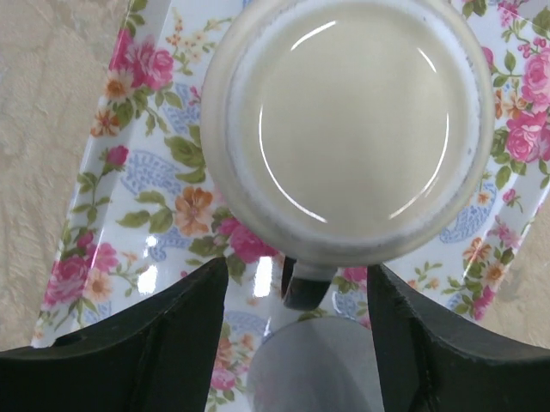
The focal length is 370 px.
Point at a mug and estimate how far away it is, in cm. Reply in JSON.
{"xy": [347, 113], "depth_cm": 9.5}
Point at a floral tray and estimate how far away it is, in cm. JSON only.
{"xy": [152, 223], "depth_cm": 18.3}
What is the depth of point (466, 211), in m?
0.20
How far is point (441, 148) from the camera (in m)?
0.10
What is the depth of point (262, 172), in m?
0.10
